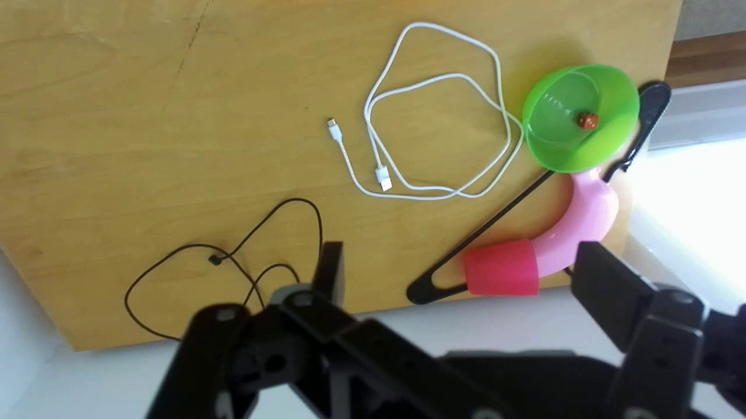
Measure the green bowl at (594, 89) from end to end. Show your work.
Real size ≈ 11.7 cm
Edges: (573, 67), (590, 168)
Apparent size = √((590 - 573)² + (168 - 67)²) = 102 px
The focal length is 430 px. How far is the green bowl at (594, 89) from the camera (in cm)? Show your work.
Depth = focal length · real size / apparent size = 430 · 11.7 / 102 = 49.3 cm
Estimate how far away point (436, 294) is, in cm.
62.1
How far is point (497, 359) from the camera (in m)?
0.09
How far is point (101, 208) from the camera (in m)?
0.51
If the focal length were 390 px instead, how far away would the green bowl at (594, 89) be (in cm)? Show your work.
Depth = focal length · real size / apparent size = 390 · 11.7 / 102 = 44.7 cm
